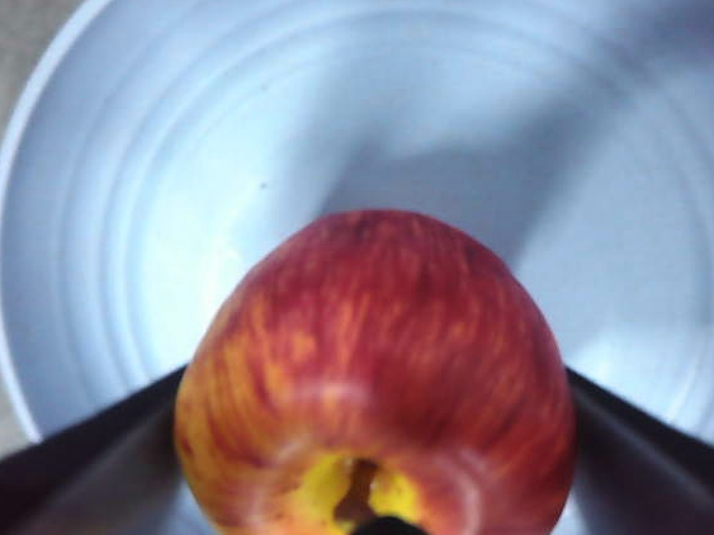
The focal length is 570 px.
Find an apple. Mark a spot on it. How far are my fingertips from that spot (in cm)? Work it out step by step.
Where the fingertips would meet: pixel (379, 369), depth ≈ 13.4 cm
Apple: pixel (377, 374), depth ≈ 7.9 cm
Ahead = object depth - fingertip depth = 7.9 - 13.4 = -5.5 cm
Right of the fingertips ≈ 0.0 cm
Down from the fingertips ≈ -1.0 cm
Straight-line distance = √(ahead² + right² + down²) = √((-5.5)² + 0.0² + (-1.0)²) = 5.6 cm
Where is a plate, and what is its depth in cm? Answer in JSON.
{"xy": [575, 109], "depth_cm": 13.2}
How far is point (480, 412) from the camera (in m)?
0.08
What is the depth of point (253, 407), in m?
0.08
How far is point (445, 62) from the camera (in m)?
0.13
